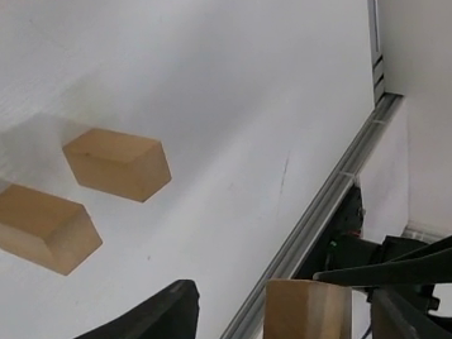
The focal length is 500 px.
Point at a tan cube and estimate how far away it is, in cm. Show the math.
Pixel: (43, 228)
Endpoints: (26, 258), (51, 195)
Size in the image = √((51 - 26)² + (258 - 195)²) = 68 px
Actual size ≈ 3.2 cm
Depth = focal length × actual size / size in the image = 500 × 3.2 / 68 = 23.5 cm
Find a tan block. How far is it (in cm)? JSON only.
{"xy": [308, 313], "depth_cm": 14.2}
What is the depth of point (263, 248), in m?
0.488
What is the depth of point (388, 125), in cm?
69.6
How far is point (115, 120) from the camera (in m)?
0.290
